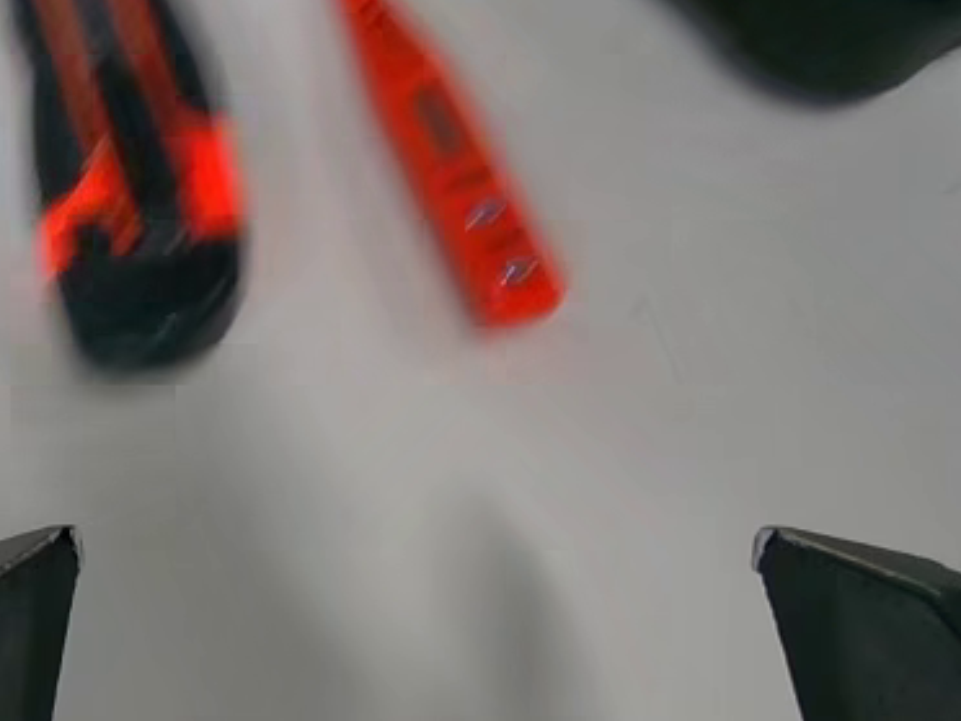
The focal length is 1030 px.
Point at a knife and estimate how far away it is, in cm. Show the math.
Pixel: (122, 146)
Endpoints: (35, 135), (214, 108)
Apparent span = sqrt((214 - 35)**2 + (135 - 108)**2) = 181 px
True span ~ 3.3 cm
Distance from the camera = focal length * true span / apparent span = 1030 * 3.3 / 181 = 18.8 cm
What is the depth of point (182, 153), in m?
0.182
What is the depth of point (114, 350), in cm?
17.5
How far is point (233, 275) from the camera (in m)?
0.180
